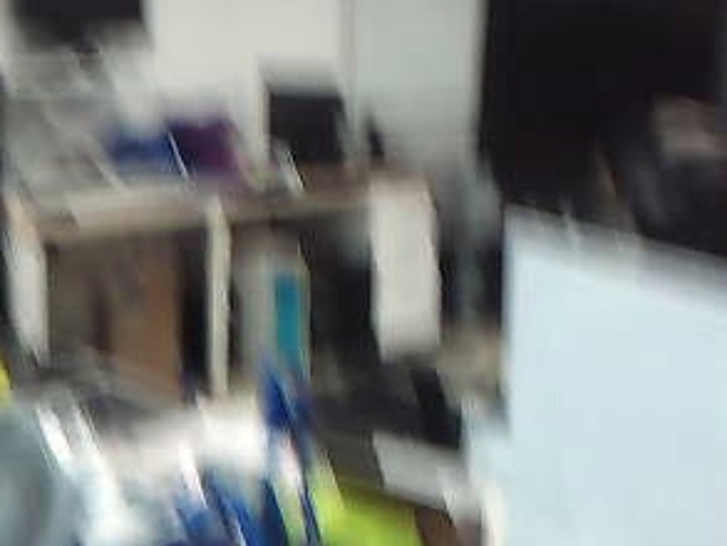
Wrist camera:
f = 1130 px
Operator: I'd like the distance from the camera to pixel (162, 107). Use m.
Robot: 4.822 meters
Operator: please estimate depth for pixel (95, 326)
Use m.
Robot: 4.145 meters
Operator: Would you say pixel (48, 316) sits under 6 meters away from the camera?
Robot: yes
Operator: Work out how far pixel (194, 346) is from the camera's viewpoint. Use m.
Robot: 4.861 meters
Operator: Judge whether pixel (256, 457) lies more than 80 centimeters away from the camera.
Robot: yes
